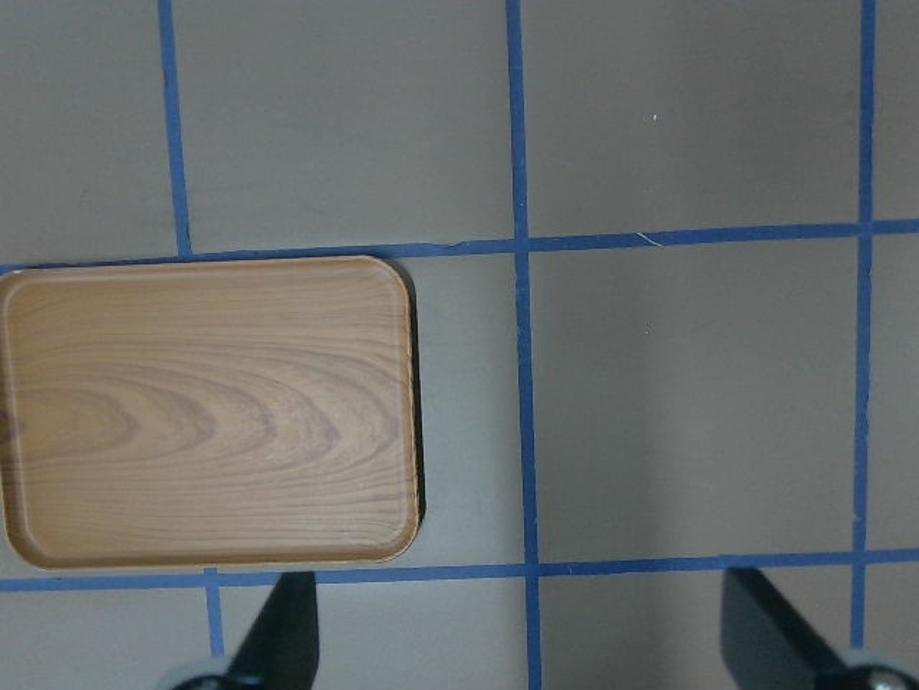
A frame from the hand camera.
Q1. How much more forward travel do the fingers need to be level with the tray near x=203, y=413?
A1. 33.0 cm.

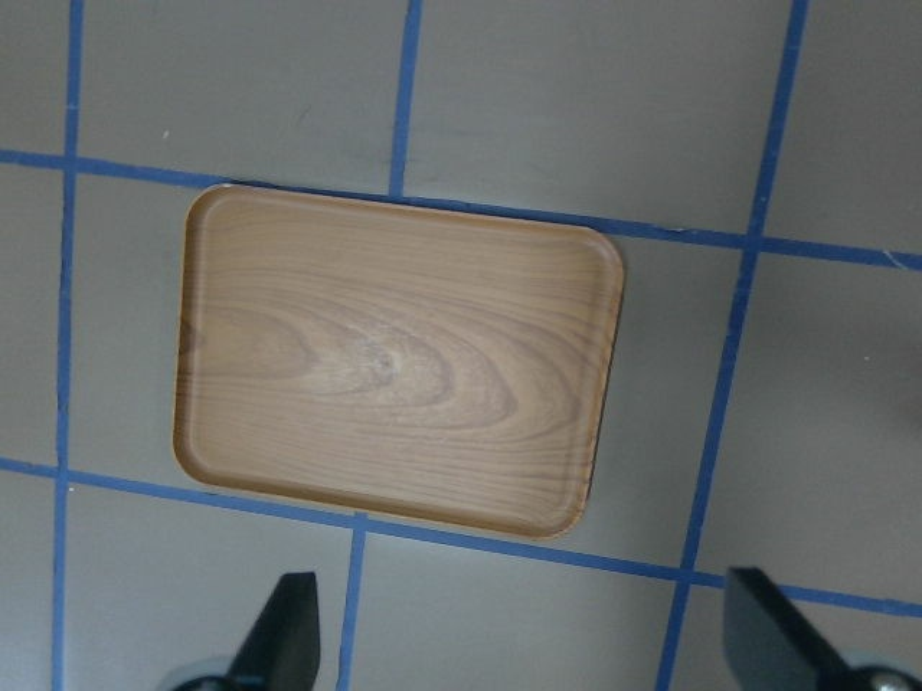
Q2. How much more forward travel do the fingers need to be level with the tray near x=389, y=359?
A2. 32.6 cm.

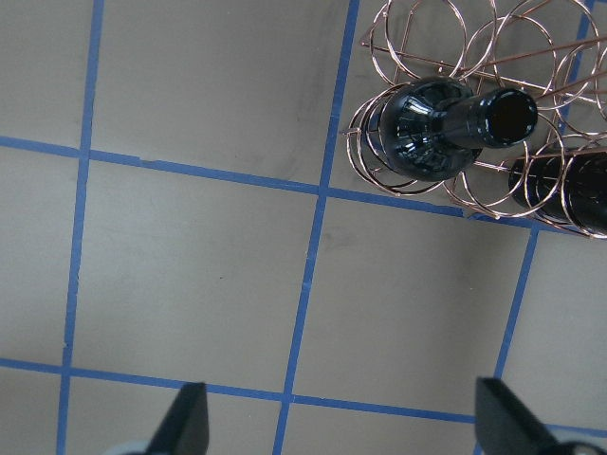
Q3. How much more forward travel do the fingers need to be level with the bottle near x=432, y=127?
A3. 13.2 cm.

